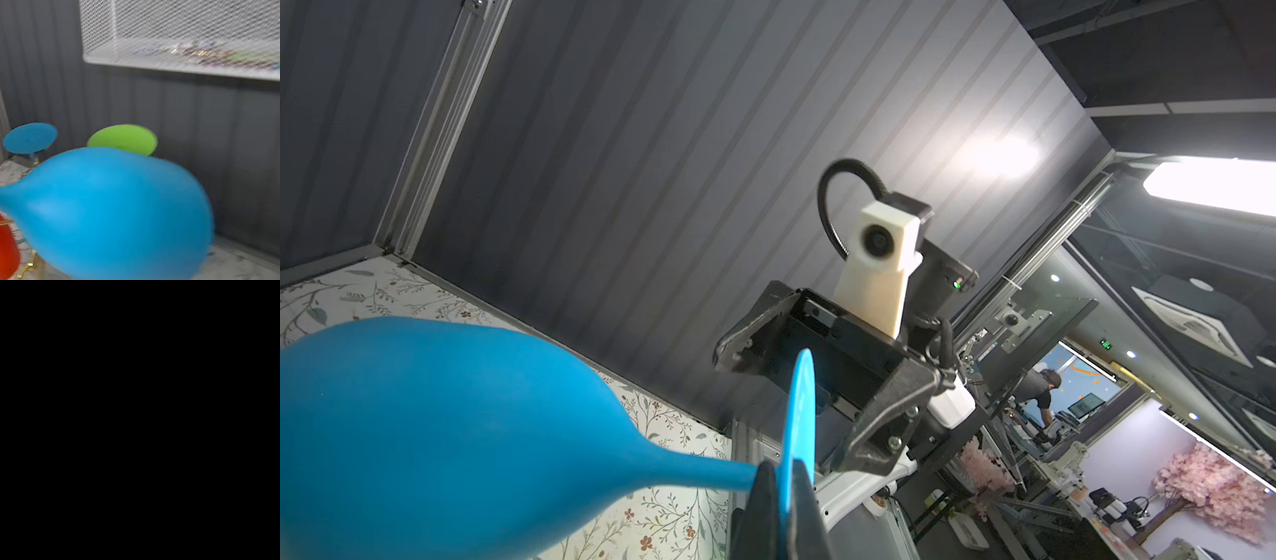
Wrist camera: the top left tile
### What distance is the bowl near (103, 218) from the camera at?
6.2 in from the camera.

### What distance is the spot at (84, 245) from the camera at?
6.1 in from the camera.

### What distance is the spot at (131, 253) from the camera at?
6.5 in from the camera.

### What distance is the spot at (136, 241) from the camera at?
6.5 in from the camera.

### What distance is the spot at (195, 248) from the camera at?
7.6 in from the camera.

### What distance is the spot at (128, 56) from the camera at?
18.9 in from the camera.

